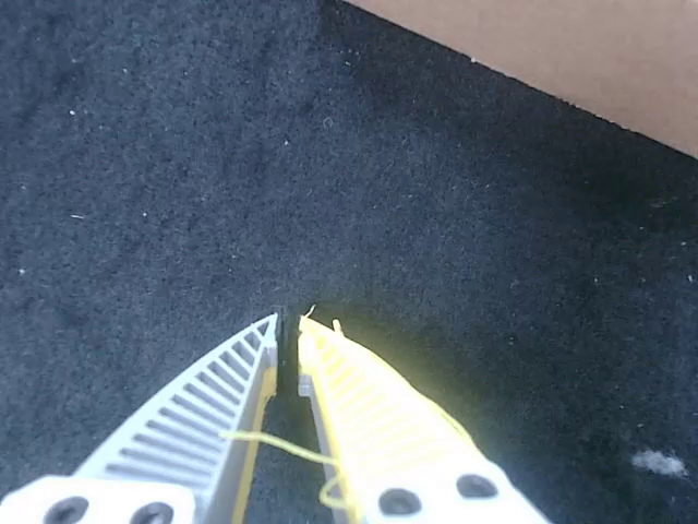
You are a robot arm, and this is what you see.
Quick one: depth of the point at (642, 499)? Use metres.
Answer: It's about 0.132 metres away.
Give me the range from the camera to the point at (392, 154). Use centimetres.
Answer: I'd estimate 14.0 centimetres.
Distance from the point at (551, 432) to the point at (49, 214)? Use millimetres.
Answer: Roughly 147 millimetres in a straight line.
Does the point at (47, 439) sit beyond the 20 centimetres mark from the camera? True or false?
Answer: false
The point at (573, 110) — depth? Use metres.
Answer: Depth: 0.143 metres.
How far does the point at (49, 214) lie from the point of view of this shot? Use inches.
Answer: Depth: 5.3 inches.
